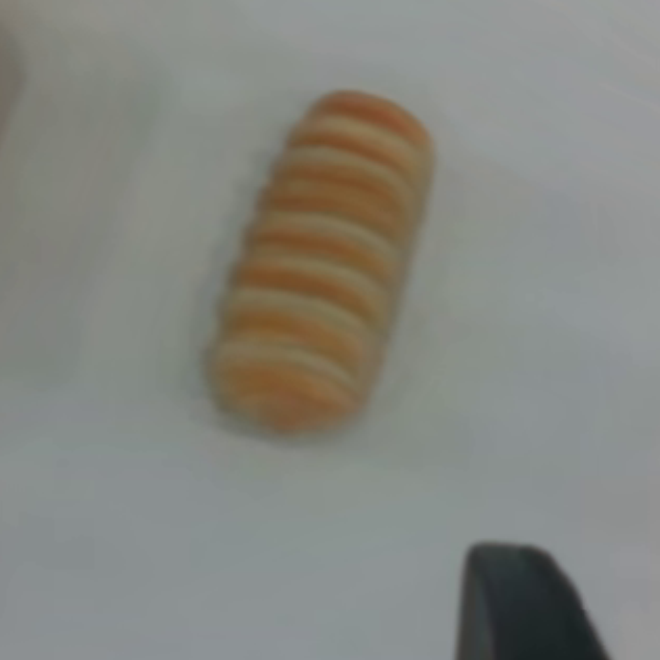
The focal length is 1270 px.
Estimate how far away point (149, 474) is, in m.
0.47
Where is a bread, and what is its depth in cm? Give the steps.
Pixel: (323, 258)
Edges: (271, 433), (372, 95)
Span in pixels = sqrt((372 - 271)^2 + (433 - 95)^2) = 353 px
Real span: about 14.1 cm
Depth = focal length * real span / span in pixels = 1270 * 14.1 / 353 = 50.7 cm
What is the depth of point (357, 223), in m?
0.47
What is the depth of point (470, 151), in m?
0.54
